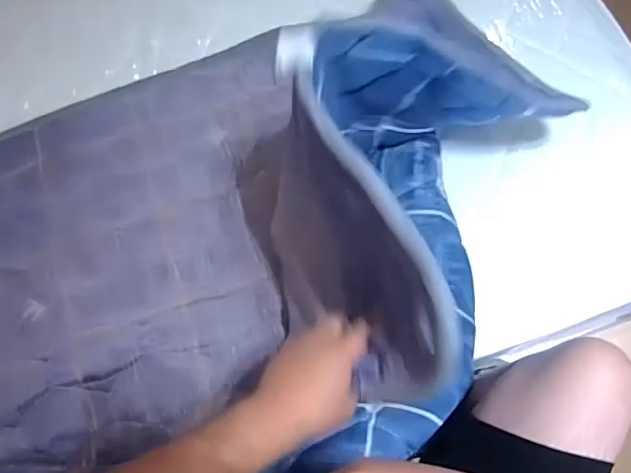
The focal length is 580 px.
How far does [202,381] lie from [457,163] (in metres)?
0.504

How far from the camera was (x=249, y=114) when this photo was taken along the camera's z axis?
84.2cm

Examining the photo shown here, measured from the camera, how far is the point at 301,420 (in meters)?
0.442

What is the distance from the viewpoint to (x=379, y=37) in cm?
58.2

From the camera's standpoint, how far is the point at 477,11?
3.264ft

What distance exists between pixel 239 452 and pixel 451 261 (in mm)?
414

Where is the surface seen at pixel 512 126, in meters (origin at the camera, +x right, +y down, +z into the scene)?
(0.319, -0.178, 0.884)

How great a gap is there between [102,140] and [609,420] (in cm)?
74.5

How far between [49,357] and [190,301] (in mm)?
206

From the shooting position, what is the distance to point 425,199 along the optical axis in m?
0.756

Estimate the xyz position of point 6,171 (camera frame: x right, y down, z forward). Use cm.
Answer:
(-46.7, -10.3, 78.2)

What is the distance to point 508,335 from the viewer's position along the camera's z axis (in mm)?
922

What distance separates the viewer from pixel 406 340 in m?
0.418

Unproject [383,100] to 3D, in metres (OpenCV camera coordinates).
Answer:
(0.086, -0.169, 0.701)

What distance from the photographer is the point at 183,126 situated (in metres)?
0.818

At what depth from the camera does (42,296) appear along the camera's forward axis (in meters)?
0.709
